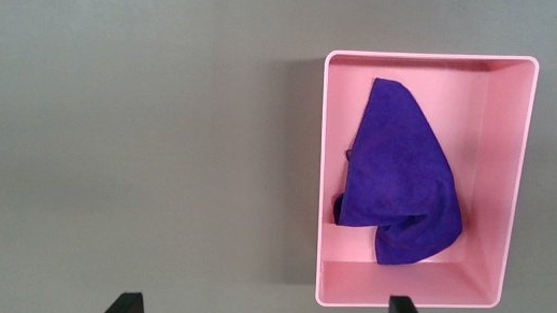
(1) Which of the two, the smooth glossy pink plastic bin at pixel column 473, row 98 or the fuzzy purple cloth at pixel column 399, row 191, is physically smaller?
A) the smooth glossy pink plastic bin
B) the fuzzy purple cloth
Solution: B) the fuzzy purple cloth
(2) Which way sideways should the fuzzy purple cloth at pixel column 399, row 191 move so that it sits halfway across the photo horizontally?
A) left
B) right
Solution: A) left
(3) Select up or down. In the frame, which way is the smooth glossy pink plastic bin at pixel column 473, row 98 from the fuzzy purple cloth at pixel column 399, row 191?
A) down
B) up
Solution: B) up
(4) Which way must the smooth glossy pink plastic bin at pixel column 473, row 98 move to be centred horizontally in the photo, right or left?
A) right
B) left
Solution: B) left
